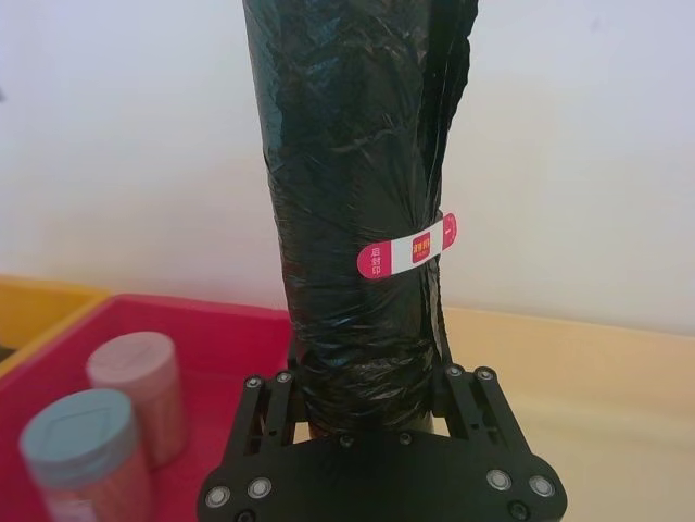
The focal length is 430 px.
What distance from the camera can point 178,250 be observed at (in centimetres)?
37.6

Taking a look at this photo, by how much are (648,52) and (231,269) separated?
1.091ft

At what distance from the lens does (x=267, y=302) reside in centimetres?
37.8

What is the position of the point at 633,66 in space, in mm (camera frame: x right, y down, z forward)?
(172, -117, 255)

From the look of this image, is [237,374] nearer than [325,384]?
No

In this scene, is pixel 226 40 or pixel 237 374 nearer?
pixel 226 40

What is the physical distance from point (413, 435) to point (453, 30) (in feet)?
0.336

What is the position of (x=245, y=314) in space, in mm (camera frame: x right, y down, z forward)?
(-80, 42, 330)

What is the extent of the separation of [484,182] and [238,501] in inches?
10.31

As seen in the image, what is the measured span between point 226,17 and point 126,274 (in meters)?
0.242

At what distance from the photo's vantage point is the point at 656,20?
0.245 meters

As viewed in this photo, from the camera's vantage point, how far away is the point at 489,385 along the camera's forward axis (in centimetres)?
14.3

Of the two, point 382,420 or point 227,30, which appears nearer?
point 382,420

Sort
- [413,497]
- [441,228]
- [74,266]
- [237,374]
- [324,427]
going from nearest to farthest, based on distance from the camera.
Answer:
[413,497] < [441,228] < [324,427] < [237,374] < [74,266]

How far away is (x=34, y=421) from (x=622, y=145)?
372mm

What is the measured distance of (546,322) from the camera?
307mm

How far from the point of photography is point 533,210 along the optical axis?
301 mm

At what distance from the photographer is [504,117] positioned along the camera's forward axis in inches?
11.14

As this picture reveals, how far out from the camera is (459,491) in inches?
3.91

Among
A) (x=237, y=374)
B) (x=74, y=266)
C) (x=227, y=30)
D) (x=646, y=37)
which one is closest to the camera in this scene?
(x=646, y=37)

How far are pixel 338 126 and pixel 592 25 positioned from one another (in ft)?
0.801

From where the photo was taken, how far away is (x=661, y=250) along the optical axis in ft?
0.949

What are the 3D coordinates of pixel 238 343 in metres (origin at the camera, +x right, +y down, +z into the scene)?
(-0.088, 0.066, 0.340)
